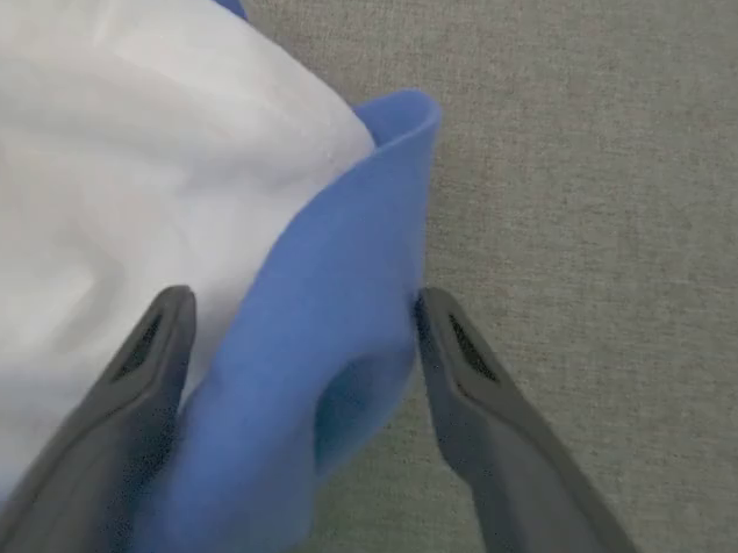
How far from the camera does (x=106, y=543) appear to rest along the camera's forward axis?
0.069 meters

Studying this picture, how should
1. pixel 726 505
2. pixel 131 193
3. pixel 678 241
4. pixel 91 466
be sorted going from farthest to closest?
pixel 678 241 > pixel 726 505 > pixel 131 193 > pixel 91 466

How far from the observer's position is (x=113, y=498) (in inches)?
2.78

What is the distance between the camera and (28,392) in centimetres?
9.9

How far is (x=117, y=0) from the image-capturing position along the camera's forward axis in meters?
0.116

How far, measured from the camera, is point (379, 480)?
0.149 meters

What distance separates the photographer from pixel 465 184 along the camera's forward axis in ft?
0.577

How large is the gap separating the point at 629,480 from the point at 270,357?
11.0 cm

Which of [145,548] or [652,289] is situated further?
[652,289]

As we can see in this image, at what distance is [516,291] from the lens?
0.546ft

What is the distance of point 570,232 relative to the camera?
17.4 cm

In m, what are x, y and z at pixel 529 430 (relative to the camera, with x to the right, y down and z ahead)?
(0.021, 0.020, 0.081)

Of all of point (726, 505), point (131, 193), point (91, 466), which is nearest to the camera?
point (91, 466)

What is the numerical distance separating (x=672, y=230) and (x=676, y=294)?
20 millimetres

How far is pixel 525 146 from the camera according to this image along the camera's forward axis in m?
0.182

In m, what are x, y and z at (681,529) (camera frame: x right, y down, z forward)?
(0.076, 0.062, 0.153)

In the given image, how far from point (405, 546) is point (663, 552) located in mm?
63

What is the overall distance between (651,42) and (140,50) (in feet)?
0.572

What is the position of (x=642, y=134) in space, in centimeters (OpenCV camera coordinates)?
(8.6, -4.6, 18.9)

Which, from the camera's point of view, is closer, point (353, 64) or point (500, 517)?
point (500, 517)

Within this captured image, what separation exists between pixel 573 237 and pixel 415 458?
0.078 meters

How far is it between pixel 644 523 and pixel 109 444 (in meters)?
0.134

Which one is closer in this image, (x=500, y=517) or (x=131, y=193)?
(x=500, y=517)
